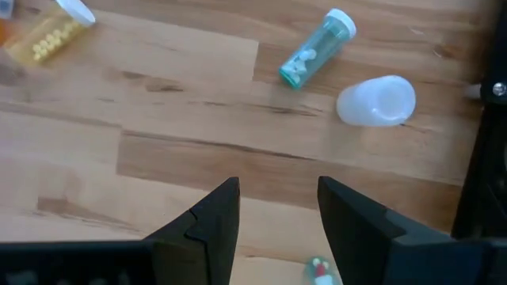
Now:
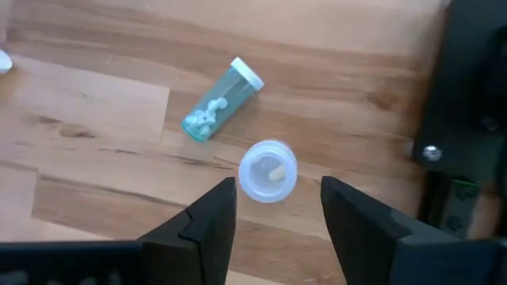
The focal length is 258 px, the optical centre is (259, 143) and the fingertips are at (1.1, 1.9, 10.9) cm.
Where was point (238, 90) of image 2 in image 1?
[330, 41]
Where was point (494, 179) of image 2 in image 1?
out of view
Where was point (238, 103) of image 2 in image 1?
[329, 54]
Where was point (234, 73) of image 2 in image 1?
[331, 24]
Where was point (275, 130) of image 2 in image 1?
[357, 79]
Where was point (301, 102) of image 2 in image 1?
[380, 53]
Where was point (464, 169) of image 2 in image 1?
out of view
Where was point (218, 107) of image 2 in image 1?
[307, 58]
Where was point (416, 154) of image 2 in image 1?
[484, 92]
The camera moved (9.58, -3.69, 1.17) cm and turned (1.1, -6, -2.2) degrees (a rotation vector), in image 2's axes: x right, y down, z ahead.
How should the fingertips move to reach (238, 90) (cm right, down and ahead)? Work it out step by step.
In image 1: (330, 41)
Lens distortion: small
With the camera's turn undone = (330, 41) rotated by (-1.1, 6, 2.2) degrees = (363, 47)
Parallax in x = 363 − 238 = 125 px
Pixels from centre = 363 − 259 = 104 px
Depth = (focal length × move right − pixels from centre × move ahead) ÷ parallax = (258 × 9.58 − 104 × 1.17) ÷ 125 = (2471.64 − 121.68) ÷ 125 = 2349.96 ÷ 125 = 18.8 cm
Right of the camera = (x − centre x) × depth ÷ focal length = (238 − 259) × 18.8 ÷ 258 = -1.5 cm
Down from the camera = (y − centre y) × depth ÷ focal length = (90 − 143) × 18.8 ÷ 258 = -3.9 cm
Offset = (right, down, depth) − fingertips = (-1.5, -3.9, 18.8) − (1.1, 1.9, 10.9) = (-2.6, -5.8, 7.9) cm
Between the fingers? no
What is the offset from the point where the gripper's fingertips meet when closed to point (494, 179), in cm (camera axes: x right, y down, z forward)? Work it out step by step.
In image 1: out of view, so can't triangulate
Estimated depth ≈ 16.1 cm
Right of the camera ≈ 14.9 cm
Down from the camera ≈ 2.3 cm
Offset = (right, down, depth) − fingertips = (14.9, 2.3, 16.1) − (1.1, 1.9, 10.9) = (13.8, 0.4, 5.2) cm
Between the fingers? no
